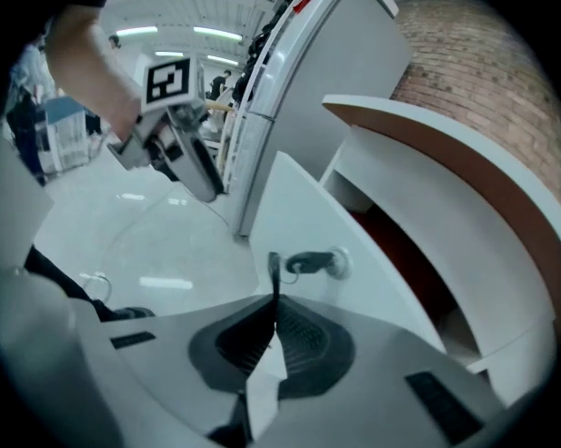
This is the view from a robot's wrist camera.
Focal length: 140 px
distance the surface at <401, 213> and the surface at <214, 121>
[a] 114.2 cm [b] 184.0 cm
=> [b]
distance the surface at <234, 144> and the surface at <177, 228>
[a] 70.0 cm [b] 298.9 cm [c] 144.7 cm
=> [a]
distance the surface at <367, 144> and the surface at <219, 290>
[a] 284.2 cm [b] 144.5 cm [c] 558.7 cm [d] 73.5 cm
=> [d]
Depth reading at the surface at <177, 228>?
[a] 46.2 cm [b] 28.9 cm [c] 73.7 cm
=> [c]
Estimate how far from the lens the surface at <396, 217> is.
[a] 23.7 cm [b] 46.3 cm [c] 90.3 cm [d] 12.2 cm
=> [d]
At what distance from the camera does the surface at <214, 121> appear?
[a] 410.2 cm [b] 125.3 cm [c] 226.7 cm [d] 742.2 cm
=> [b]
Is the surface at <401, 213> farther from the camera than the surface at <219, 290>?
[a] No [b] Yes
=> [a]
